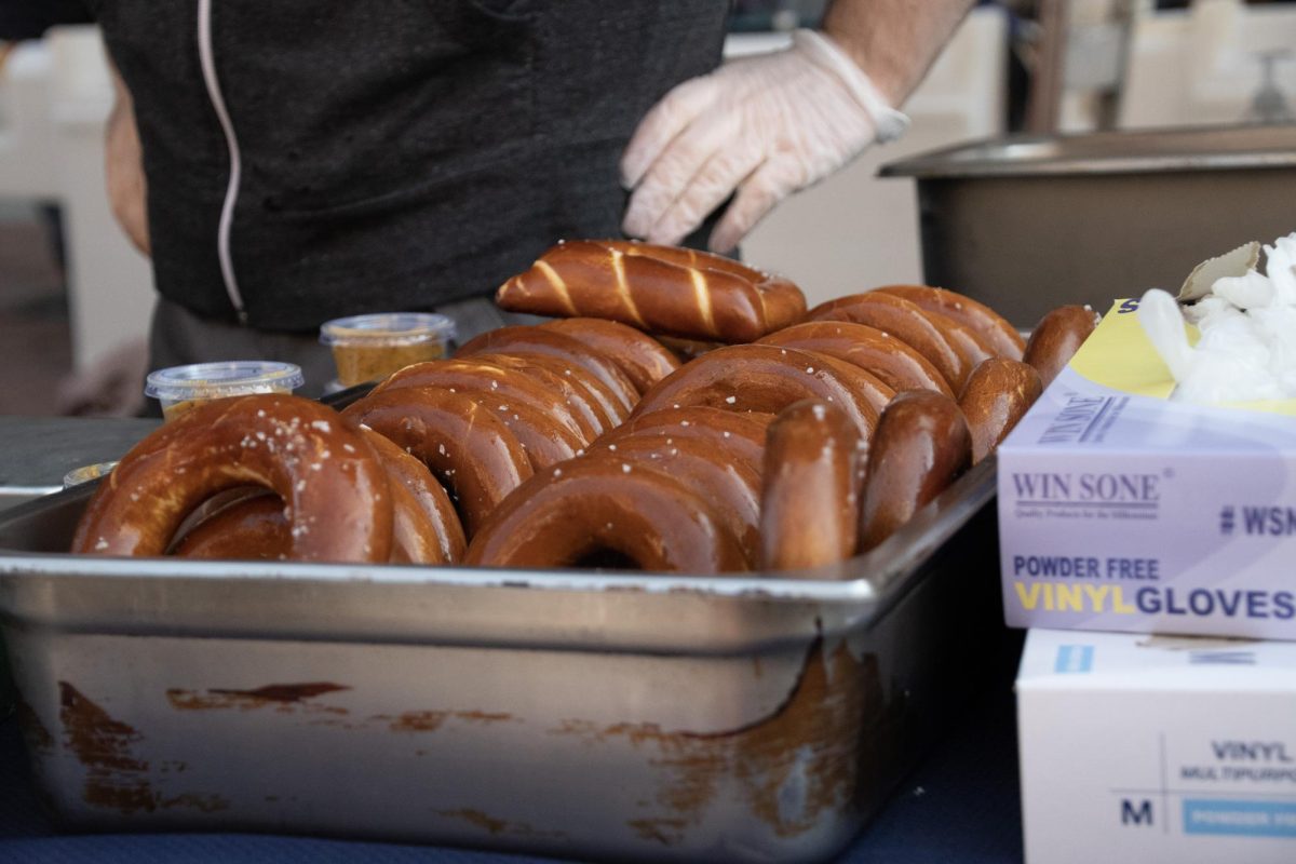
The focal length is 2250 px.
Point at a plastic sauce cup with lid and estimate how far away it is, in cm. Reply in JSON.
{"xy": [219, 382], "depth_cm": 108.2}
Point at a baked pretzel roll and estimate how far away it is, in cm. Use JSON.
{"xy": [246, 456], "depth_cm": 86.0}
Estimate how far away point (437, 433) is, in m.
0.924
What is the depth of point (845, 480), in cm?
80.2
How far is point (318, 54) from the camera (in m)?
1.373
